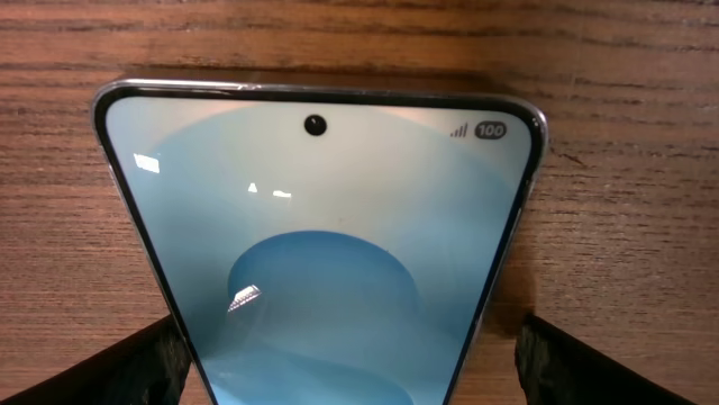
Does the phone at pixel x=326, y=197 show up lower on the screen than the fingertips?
no
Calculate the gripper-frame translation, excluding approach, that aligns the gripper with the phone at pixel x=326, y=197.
left: 5 millimeters, then up: 44 millimeters
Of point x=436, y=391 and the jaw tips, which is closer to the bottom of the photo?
point x=436, y=391
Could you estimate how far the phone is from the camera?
66 millimeters
